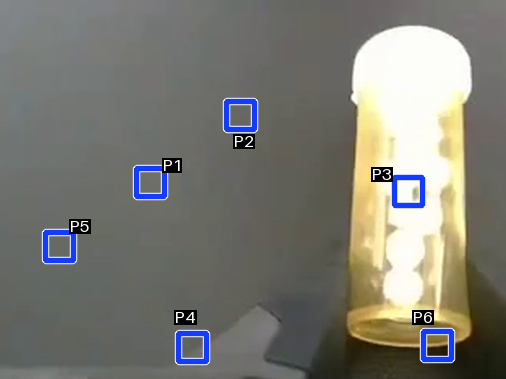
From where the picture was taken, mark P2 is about 13.0 cm away.
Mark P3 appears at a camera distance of 9.7 cm.
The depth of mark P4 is 10.4 cm.
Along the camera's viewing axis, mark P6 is 9.8 cm out.
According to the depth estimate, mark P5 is 11.9 cm from the camera.
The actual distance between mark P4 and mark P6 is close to 4.7 cm.
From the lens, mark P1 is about 12.4 cm away.
